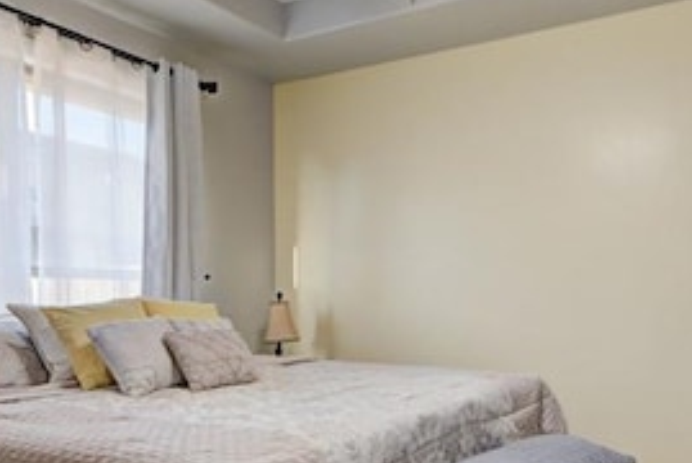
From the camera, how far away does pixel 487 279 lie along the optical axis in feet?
13.0

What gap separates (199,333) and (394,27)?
6.76 feet

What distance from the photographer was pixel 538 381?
2.78 m

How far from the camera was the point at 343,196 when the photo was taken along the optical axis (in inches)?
183

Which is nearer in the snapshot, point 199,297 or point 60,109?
point 60,109

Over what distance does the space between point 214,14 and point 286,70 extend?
0.90 metres

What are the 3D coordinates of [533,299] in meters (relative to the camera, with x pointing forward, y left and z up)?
(3.78, -1.08, -0.40)

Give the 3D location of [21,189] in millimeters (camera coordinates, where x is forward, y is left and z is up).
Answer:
(3320, 1438, 162)

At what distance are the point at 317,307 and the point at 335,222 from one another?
0.59m

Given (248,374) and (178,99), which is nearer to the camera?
(248,374)

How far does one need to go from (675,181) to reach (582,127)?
23.1 inches

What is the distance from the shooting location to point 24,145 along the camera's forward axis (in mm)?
3367

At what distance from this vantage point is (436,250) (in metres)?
4.19

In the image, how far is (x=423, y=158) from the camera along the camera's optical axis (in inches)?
169

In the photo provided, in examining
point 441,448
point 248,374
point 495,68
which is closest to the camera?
point 441,448

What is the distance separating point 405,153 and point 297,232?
0.99 metres

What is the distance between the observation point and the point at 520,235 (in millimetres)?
3856

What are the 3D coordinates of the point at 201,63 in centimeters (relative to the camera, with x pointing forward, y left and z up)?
(449, 85, 99)

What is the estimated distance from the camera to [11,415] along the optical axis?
81.6 inches

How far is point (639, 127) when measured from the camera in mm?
3508

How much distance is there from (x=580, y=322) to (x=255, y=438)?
2.44 metres

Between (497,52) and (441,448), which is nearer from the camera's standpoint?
(441,448)

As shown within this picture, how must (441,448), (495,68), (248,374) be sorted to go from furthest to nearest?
(495,68) → (248,374) → (441,448)
